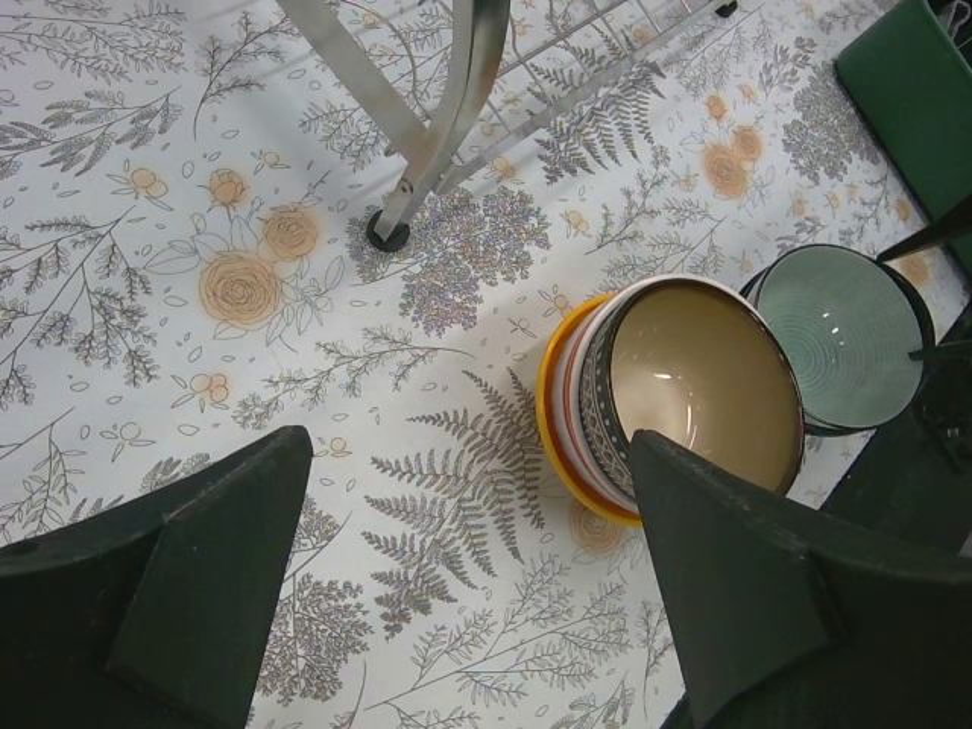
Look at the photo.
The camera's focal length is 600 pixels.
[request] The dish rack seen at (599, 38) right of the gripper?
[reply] yes
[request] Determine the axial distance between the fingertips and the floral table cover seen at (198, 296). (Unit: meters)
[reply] 0.132 m
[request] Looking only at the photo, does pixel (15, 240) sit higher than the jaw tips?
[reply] yes
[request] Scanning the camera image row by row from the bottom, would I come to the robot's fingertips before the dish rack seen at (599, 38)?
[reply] yes
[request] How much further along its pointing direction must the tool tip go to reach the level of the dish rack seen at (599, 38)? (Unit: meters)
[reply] 0.383 m
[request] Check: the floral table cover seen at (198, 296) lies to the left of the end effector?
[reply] yes
